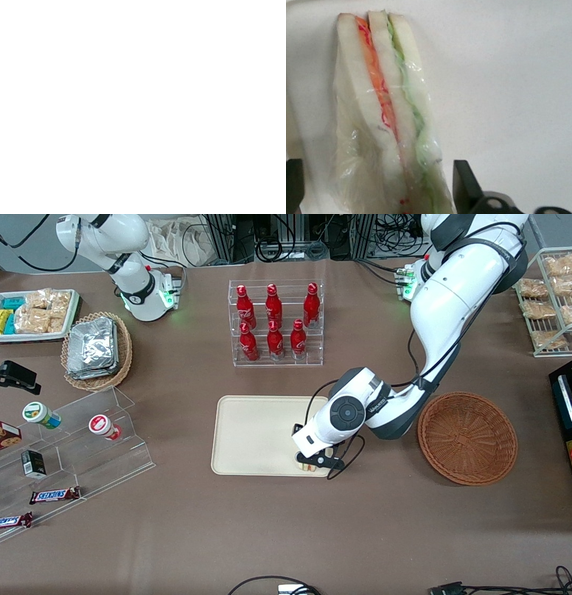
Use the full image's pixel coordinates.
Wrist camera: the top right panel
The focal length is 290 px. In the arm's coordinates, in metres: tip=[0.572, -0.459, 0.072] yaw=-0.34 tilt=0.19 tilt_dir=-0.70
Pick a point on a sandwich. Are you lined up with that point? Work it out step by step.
Sandwich: at (385, 115)
Where the gripper would land: (380, 166)
Offset right in the image ≈ 0.004 m
Offset up in the image ≈ 0.029 m
Image right, in the arm's axes = (cos(yaw), sin(yaw)) = (cos(-0.34), sin(-0.34)) = (0.943, -0.333)
Image up, in the arm's axes = (-sin(yaw), cos(yaw)) = (0.333, 0.943)
Move = offset right × image right + offset up × image up = 0.004 × (0.943, -0.333) + 0.029 × (0.333, 0.943) = (0.013, 0.026) m
New position = tip + move = (0.572, -0.459) + (0.013, 0.026) = (0.585, -0.433) m
Distance to move = √(0.013² + 0.026²) = 0.029 m
Lined up (within 0.02 m)? 0.029 ≥ 0.02, so no
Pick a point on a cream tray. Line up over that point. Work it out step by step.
Cream tray: at (532, 79)
Where the gripper would land: (380, 166)
Offset right in the image ≈ 0.142 m
Offset up in the image ≈ 0.027 m
Image right, in the arm's axes = (cos(yaw), sin(yaw)) = (cos(-0.34), sin(-0.34)) = (0.943, -0.333)
Image up, in the arm's axes = (-sin(yaw), cos(yaw)) = (0.333, 0.943)
Move = offset right × image right + offset up × image up = 0.142 × (0.943, -0.333) + 0.027 × (0.333, 0.943) = (0.143, -0.022) m
New position = tip + move = (0.572, -0.459) + (0.143, -0.022) = (0.715, -0.481) m
Distance to move = √(0.143² + (-0.022)²) = 0.145 m
Lined up to begin with (within 0.02 m)? 0.145 ≥ 0.02, so no
